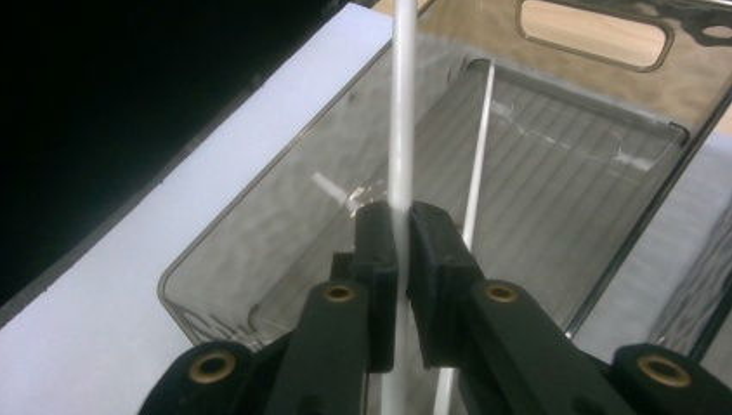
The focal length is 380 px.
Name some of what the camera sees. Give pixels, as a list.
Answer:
- white chopstick (401, 111)

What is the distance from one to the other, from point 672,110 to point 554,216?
0.304 ft

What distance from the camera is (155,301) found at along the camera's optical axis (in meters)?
0.269

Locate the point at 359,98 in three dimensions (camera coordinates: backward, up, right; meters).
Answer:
(-0.219, 0.063, -0.004)

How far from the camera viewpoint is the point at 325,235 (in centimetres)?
25.4

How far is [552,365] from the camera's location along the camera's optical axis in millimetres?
51

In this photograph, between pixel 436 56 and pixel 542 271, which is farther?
pixel 436 56

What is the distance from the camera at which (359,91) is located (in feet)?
0.708

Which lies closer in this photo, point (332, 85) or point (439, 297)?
point (439, 297)

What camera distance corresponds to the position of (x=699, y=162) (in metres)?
0.208

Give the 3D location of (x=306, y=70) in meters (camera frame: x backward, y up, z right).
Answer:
(-0.343, 0.125, -0.054)

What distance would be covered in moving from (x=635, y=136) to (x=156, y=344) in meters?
0.332

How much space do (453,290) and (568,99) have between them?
0.757ft

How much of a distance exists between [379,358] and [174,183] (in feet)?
0.989

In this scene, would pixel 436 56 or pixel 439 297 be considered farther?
pixel 436 56

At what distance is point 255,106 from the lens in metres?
0.338

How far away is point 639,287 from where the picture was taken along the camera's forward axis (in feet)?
0.619

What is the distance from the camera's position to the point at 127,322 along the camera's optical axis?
0.266 metres
